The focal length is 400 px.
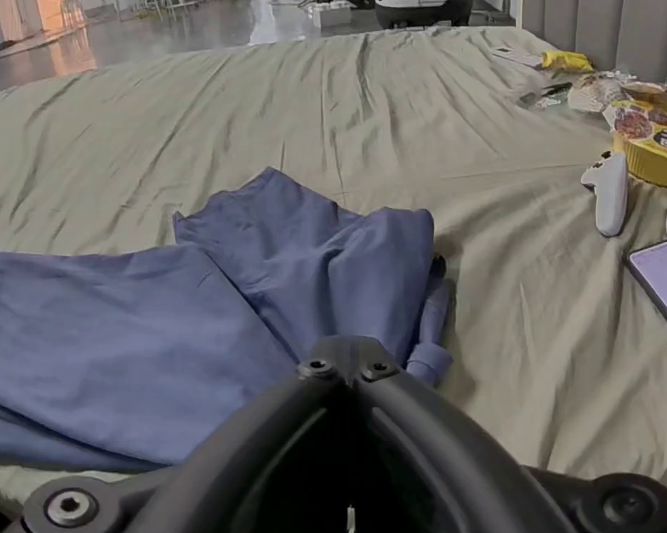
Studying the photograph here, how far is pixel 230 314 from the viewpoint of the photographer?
13.64 inches

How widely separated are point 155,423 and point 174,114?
0.586 metres

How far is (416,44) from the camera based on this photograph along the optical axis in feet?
2.889

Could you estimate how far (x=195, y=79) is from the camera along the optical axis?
32.18 inches

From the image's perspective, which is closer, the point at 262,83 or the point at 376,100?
the point at 376,100

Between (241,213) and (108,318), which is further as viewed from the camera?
(241,213)

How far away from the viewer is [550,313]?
0.322 meters

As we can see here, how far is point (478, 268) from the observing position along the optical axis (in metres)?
0.367

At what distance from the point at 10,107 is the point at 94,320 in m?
0.991

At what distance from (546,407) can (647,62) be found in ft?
2.155

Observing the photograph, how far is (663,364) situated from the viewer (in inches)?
10.29

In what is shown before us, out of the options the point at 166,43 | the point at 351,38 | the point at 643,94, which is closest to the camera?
the point at 643,94

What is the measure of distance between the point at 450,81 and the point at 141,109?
62.2 cm

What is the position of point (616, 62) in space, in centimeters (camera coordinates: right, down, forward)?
(57.3, -37.3, 59.8)

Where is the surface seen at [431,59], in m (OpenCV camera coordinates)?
(0.218, -0.451, 0.789)

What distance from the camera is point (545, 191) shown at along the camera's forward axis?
17.11 inches

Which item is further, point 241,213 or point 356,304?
point 241,213

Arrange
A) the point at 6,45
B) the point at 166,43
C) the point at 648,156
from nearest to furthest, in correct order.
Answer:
1. the point at 648,156
2. the point at 166,43
3. the point at 6,45

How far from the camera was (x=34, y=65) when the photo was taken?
11.805ft

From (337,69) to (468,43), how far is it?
1.247ft

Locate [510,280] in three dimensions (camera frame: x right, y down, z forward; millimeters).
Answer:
(162, 18, 353)

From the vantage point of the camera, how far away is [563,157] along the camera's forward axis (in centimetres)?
47.8

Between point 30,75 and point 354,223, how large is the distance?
15.724ft
